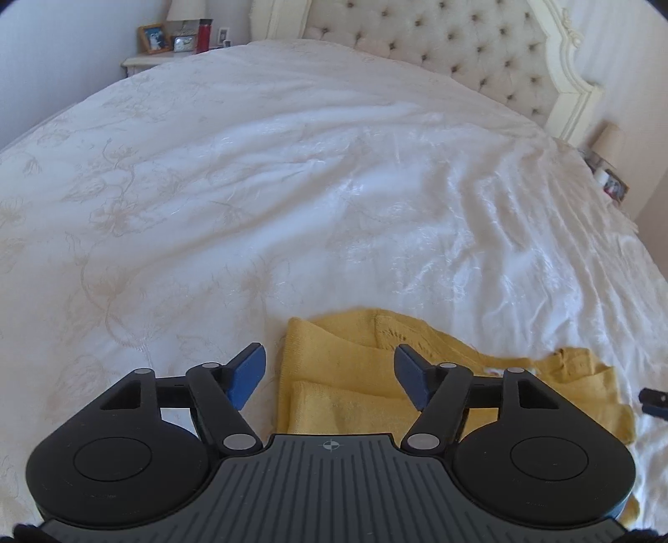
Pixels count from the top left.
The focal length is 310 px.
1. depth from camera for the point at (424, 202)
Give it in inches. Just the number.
15.9
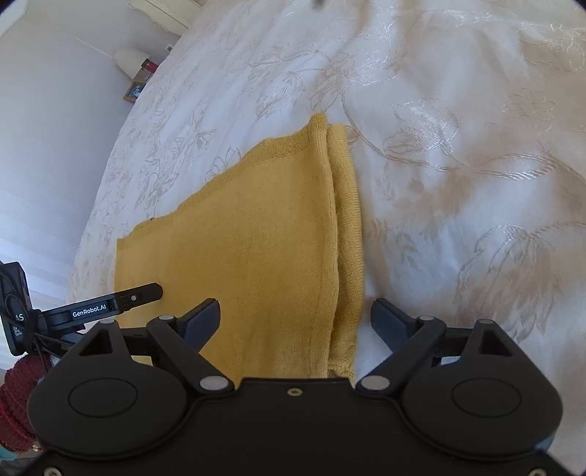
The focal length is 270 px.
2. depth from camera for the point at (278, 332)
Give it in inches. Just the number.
6.0
